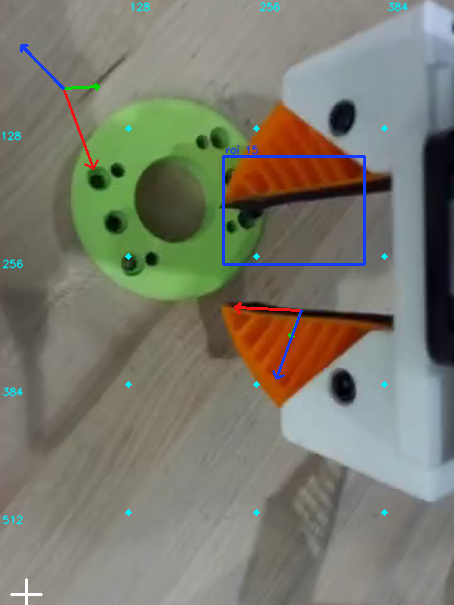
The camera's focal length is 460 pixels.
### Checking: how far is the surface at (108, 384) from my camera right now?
21.6 centimetres

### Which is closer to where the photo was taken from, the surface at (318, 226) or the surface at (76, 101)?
The surface at (76, 101)

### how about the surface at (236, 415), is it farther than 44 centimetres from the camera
No

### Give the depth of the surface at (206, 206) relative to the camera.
21.7 centimetres

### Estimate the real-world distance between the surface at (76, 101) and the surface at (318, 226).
13.6 centimetres

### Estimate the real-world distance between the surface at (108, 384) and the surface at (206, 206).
9.5 centimetres

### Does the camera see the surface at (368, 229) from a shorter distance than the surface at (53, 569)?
No

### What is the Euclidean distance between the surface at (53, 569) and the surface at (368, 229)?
22.9 centimetres

